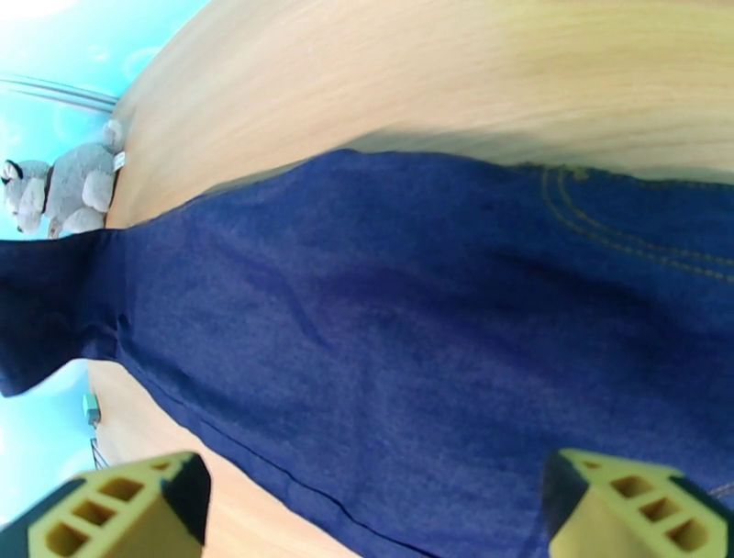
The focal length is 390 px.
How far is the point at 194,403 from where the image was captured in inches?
10.72

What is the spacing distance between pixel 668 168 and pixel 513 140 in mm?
75

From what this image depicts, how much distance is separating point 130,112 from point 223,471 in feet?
1.917

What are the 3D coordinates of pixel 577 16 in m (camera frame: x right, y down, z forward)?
(0.103, -0.139, 0.137)

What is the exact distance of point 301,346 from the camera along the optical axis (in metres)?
0.215

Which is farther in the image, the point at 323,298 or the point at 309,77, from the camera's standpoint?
the point at 309,77

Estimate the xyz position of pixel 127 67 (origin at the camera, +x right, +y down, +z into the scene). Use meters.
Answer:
(-0.489, -0.430, 0.525)

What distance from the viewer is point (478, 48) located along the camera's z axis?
169 millimetres

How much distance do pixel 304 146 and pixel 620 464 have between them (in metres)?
0.237

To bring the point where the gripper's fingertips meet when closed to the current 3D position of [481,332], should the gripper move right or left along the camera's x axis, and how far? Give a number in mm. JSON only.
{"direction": "right", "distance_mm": 39}

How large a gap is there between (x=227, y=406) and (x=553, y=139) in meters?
0.259

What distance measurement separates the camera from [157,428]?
0.351 m

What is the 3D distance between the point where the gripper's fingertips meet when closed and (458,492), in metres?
0.080

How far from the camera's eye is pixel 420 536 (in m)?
0.157

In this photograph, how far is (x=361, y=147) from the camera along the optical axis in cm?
20.9

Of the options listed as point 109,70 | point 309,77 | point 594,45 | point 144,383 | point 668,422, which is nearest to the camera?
point 668,422

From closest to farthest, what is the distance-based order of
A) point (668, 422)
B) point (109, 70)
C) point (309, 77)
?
1. point (668, 422)
2. point (309, 77)
3. point (109, 70)

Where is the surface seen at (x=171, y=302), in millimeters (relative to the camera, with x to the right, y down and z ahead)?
(-181, 12, 305)

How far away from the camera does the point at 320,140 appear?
0.744ft

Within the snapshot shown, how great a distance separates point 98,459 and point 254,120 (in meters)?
0.730

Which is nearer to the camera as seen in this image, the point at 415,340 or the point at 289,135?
the point at 415,340

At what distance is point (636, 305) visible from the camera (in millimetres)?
113

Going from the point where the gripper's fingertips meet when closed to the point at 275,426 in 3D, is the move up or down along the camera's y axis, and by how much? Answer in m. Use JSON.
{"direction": "down", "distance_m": 0.037}

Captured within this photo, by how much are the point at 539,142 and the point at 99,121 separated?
2.904 ft

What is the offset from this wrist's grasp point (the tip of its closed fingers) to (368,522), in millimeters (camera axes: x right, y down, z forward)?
(-7, 74, 86)

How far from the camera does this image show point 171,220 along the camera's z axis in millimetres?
304
